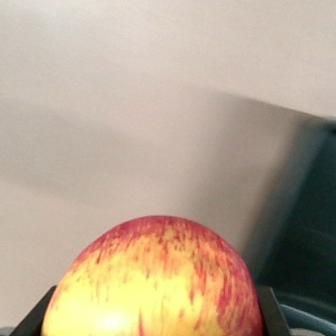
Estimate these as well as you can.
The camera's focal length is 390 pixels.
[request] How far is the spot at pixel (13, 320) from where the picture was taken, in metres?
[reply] 0.432 m.
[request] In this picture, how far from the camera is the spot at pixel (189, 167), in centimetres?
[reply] 34.8 cm.
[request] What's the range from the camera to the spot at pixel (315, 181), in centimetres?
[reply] 33.0 cm.
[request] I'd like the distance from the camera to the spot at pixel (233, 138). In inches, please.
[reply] 13.1 in.
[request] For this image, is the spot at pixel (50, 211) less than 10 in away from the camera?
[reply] No.
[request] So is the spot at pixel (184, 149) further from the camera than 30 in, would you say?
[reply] No.
